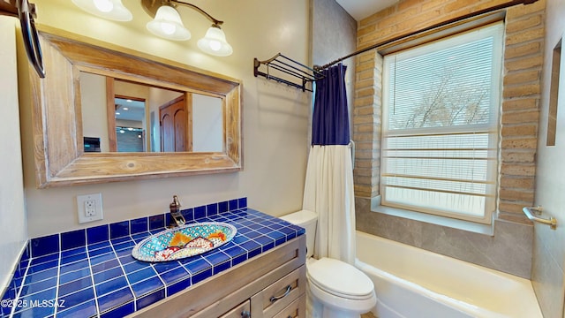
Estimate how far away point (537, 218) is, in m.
1.115
